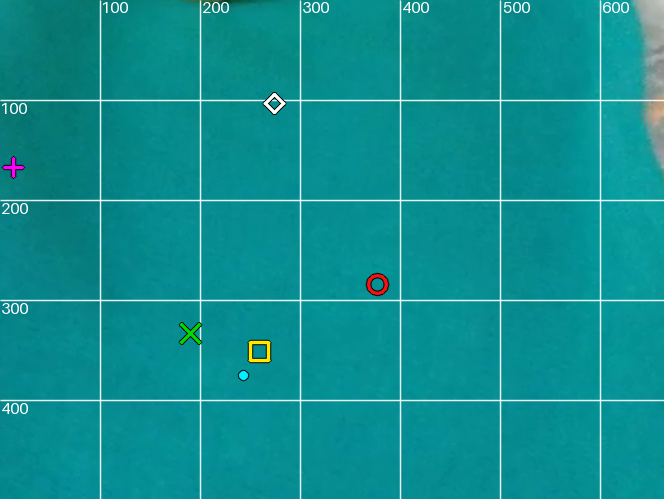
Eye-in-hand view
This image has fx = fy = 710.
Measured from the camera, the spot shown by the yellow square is 73 mm away.
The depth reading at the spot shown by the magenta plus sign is 77 mm.
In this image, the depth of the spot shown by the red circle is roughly 77 mm.
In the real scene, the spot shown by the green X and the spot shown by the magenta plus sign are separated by 29 mm, point to point.
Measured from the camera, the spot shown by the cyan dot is 72 mm away.
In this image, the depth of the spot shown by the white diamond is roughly 83 mm.
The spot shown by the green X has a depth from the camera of 73 mm.
